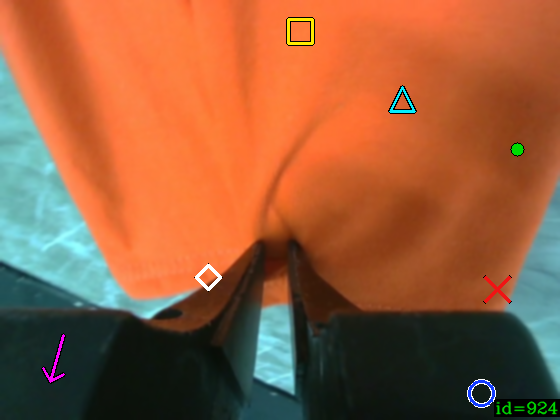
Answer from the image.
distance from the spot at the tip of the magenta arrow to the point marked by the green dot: 0.124 meters
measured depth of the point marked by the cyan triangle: 0.107 meters
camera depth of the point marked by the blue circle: 0.029 meters
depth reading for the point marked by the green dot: 0.106 meters
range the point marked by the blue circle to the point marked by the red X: 0.122 meters
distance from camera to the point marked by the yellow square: 0.103 meters
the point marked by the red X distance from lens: 0.132 meters
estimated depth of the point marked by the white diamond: 0.166 meters
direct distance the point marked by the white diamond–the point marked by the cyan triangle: 0.116 meters
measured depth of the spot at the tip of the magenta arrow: 0.030 meters
